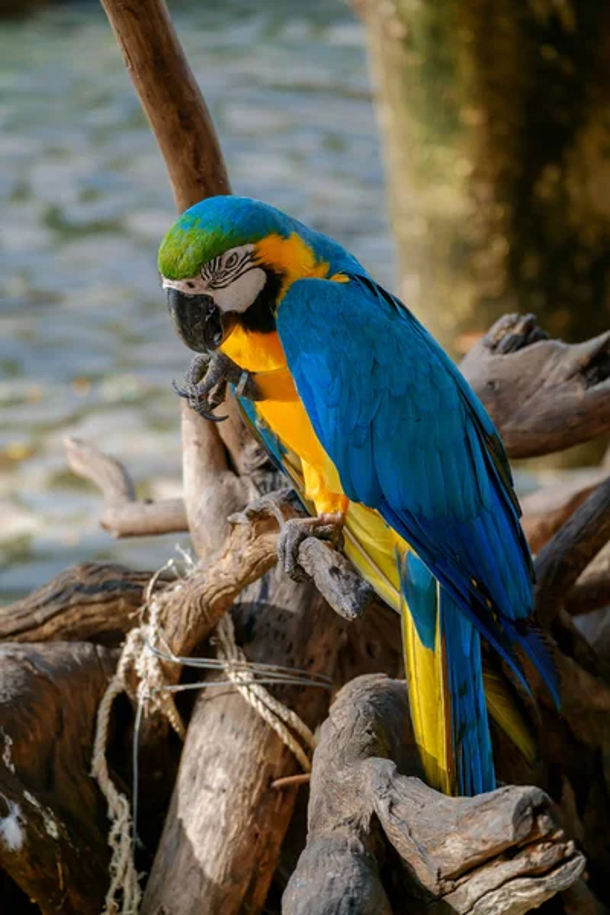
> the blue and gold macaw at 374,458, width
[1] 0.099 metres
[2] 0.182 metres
2
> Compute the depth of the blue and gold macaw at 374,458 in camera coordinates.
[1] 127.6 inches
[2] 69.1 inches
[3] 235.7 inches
2
